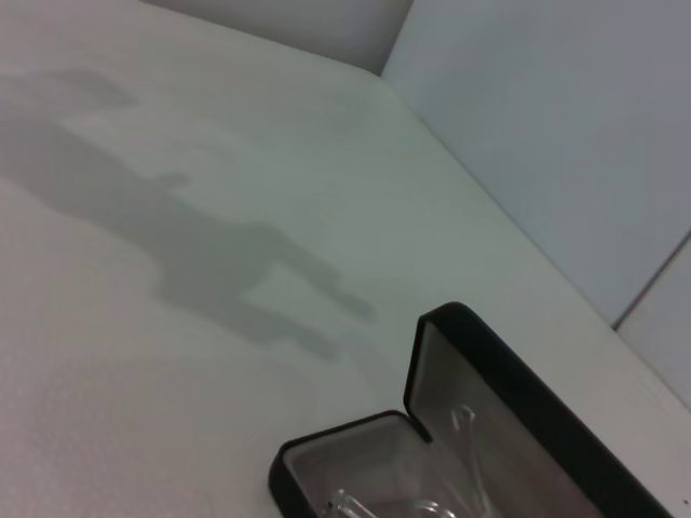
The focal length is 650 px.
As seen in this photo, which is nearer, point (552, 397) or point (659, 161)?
point (552, 397)

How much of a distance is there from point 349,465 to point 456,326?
0.231 feet

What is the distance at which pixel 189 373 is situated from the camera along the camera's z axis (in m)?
0.27

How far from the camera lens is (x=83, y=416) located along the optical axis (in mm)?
237

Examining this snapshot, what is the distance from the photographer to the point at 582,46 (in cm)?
48.9

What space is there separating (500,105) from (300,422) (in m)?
0.38

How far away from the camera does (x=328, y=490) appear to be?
0.767 feet

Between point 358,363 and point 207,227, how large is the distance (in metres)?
0.12

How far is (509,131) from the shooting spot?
545 millimetres

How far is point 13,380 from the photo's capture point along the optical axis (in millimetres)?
238

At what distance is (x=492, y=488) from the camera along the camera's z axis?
0.23m

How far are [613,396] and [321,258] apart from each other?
190mm

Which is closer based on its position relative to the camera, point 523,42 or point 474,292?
point 474,292

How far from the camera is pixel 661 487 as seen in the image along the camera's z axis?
0.34 meters

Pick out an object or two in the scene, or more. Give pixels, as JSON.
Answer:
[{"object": "black glasses case", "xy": [474, 431]}, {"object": "clear glasses", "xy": [354, 506]}]

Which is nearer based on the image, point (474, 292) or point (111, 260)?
point (111, 260)

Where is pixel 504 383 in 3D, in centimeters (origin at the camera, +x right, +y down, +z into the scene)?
(4.8, 3.9, 20.7)

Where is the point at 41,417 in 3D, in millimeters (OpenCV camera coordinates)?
(-109, 55, 231)
